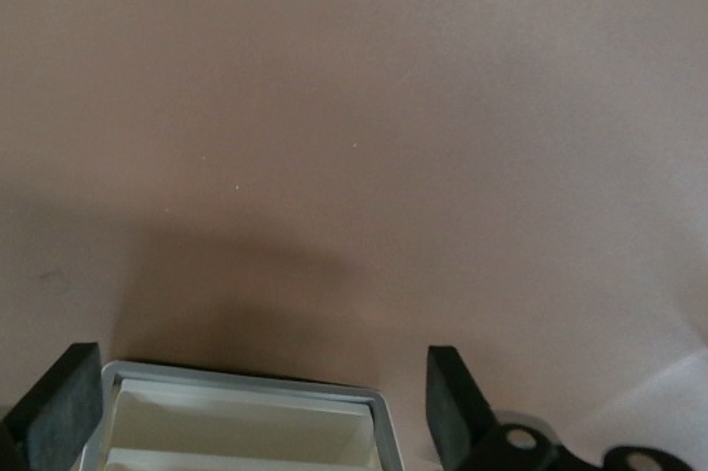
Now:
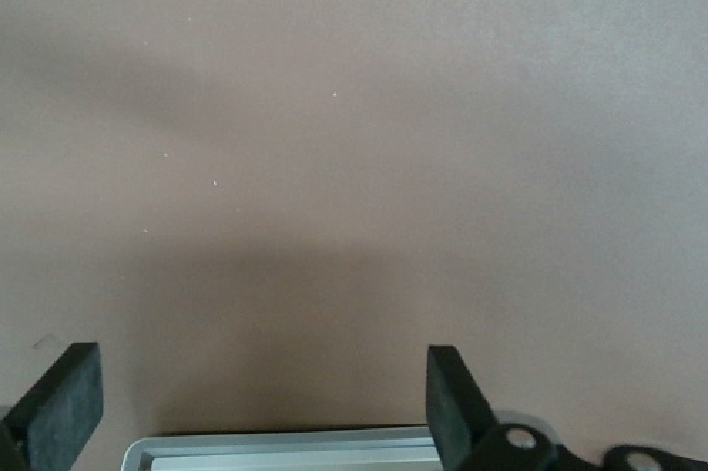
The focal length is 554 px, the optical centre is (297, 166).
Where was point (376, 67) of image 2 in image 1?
[395, 130]
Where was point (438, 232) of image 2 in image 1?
[400, 256]
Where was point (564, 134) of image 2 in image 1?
[516, 208]
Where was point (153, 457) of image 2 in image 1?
[123, 377]
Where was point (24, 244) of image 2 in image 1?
[58, 198]
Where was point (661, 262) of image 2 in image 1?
[550, 306]
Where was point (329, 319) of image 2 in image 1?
[296, 300]
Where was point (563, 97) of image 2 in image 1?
[524, 183]
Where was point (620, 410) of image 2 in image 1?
hidden
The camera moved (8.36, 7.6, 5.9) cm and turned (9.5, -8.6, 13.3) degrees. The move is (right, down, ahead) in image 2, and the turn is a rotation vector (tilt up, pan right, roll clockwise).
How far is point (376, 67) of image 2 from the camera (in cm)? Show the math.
Same point in image 1: (395, 130)
Lens distortion: small
Without the rotation = (395, 130) rotated by (-9.5, 8.6, -13.3) degrees = (482, 189)
Disparity in y = 189 - 67 = 122 px
Pixels from centre = 189 - 166 = 23 px
Depth = (focal length · move down - pixels from centre · move ahead) / disparity = (554 · 7.6 - 23 · 5.9) / 122 = (4210.4 - 135.7) / 122 = 4074.7 / 122 = 33.4 cm
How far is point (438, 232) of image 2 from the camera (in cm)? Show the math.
Same point in image 1: (400, 256)
Lens distortion: small
Without the rotation = (400, 256) rotated by (-9.5, 8.6, -13.3) degrees = (526, 320)
Disparity in x = 526 - 438 = 88 px
Pixels from centre = 526 - 297 = 229 px
Depth = (focal length · move right - pixels from centre · move ahead) / disparity = (554 · 8.36 - 229 · 5.9) / 88 = (4631.44 - 1351.1) / 88 = 3280.34 / 88 = 37.3 cm
